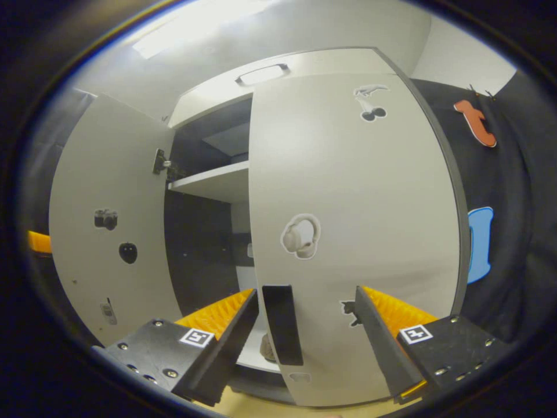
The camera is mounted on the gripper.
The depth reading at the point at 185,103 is 360 mm.
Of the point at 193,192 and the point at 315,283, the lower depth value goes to the point at 315,283.
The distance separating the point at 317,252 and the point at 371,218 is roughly 71 mm.
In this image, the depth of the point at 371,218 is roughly 179 mm.
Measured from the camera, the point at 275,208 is 214 mm away.
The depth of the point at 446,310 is 126 mm.
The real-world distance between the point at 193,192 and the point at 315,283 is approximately 355 mm.
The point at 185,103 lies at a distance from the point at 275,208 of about 411 mm.
